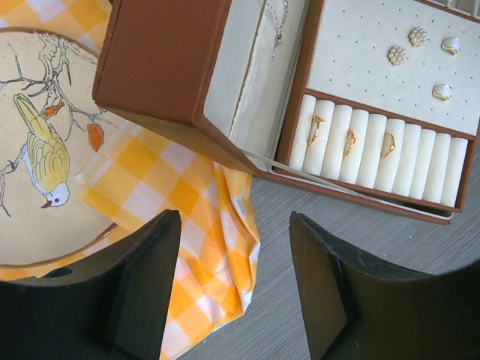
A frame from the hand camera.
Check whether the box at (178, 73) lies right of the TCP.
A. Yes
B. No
B
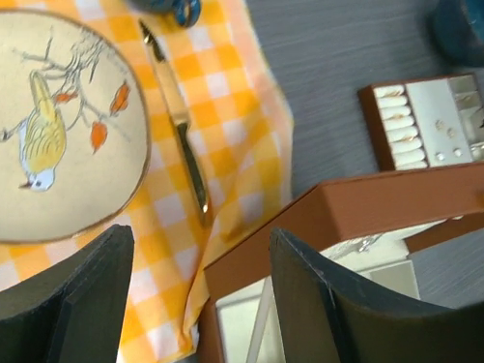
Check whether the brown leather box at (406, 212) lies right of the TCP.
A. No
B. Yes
B
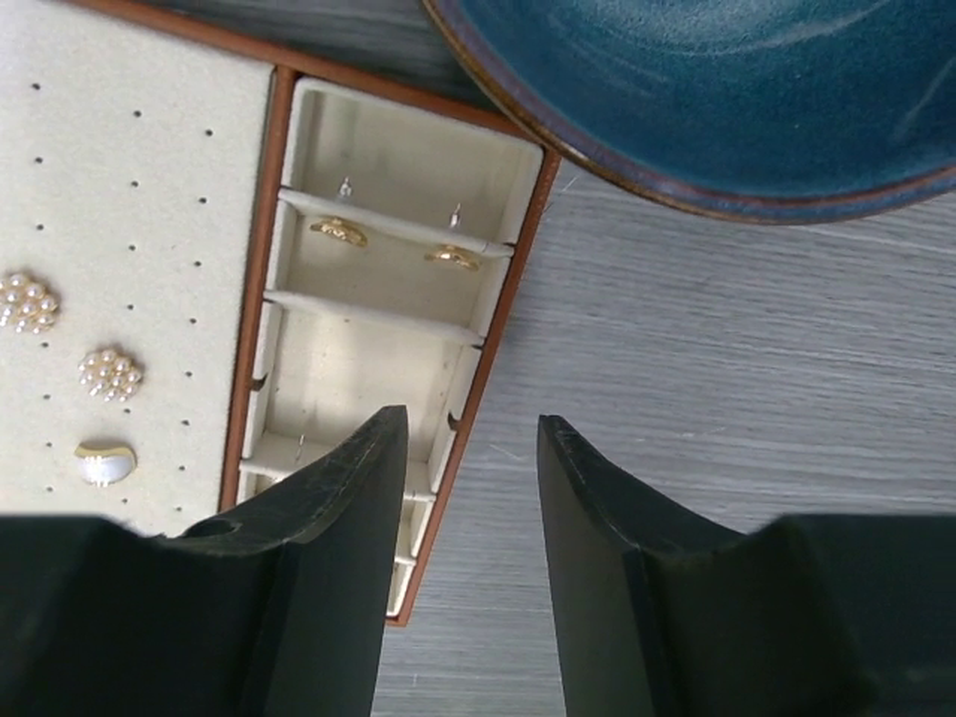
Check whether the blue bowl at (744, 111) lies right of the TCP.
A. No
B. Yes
B
